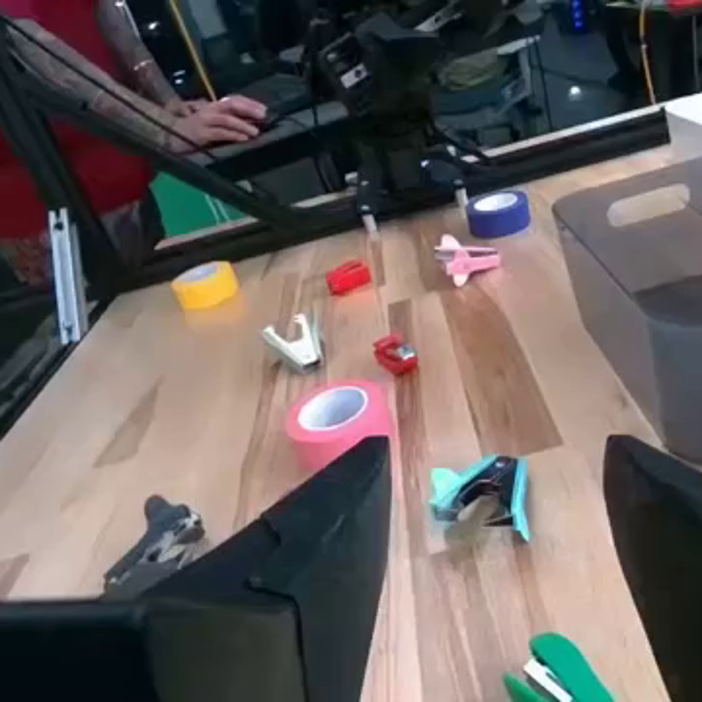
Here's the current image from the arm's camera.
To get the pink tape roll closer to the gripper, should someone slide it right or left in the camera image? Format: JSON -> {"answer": "right"}
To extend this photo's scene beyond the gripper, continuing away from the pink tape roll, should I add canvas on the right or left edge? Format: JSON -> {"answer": "right"}
